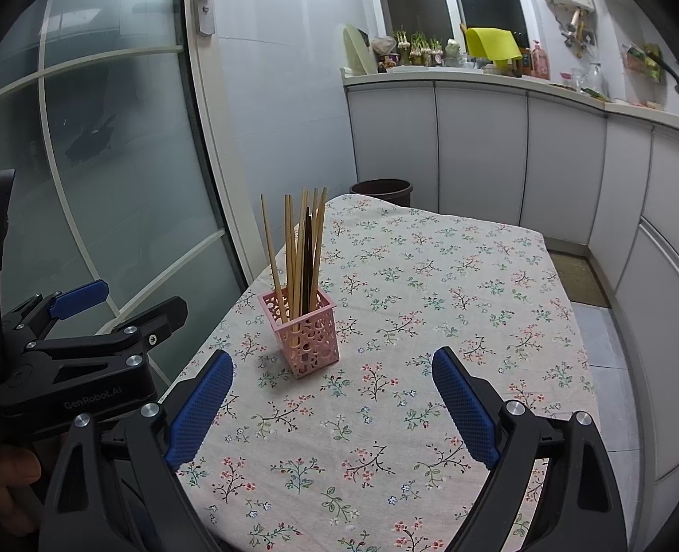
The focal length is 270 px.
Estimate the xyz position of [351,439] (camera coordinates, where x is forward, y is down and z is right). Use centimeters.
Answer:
(26.6, 18.2, 1.4)

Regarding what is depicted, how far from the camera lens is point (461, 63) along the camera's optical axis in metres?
1.154

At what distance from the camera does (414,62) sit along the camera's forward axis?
4.101ft

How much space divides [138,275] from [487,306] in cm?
55.9

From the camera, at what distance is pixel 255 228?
556mm

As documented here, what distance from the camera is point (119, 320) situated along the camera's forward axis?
0.939ft

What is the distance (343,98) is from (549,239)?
3.790ft

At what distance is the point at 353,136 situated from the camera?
1.174m

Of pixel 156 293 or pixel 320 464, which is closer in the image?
pixel 320 464

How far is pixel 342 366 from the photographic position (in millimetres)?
359

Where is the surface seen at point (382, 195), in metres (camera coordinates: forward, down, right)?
(0.955, -0.293, 0.155)

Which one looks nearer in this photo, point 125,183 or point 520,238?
point 125,183

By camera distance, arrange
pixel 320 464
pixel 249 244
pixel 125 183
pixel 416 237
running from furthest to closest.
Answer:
pixel 416 237
pixel 249 244
pixel 125 183
pixel 320 464

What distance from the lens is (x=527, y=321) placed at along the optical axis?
0.366m

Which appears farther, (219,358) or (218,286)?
(218,286)

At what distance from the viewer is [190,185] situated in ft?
1.325

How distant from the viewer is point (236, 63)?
0.514m

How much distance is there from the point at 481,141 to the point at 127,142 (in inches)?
46.41

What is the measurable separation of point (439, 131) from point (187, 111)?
0.998 metres

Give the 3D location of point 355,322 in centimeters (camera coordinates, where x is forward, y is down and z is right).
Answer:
(43.0, 7.3, 2.5)

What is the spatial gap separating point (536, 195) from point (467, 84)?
55.3cm

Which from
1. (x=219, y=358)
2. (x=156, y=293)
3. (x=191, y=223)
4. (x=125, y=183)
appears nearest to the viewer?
(x=219, y=358)

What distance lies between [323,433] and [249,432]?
0.091 meters
